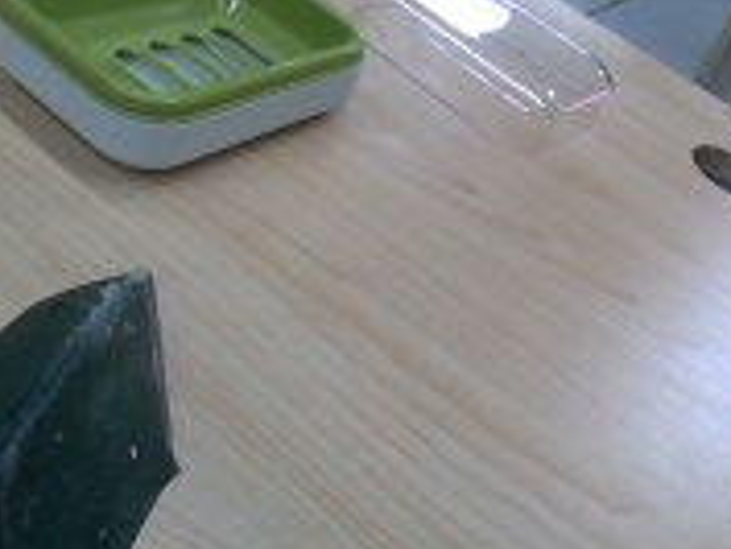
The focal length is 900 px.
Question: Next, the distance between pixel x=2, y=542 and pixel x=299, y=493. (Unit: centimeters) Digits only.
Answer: 19.5

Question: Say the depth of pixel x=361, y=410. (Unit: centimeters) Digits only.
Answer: 28.5

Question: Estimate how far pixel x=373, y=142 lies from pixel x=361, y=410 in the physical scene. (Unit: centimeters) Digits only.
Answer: 15.2

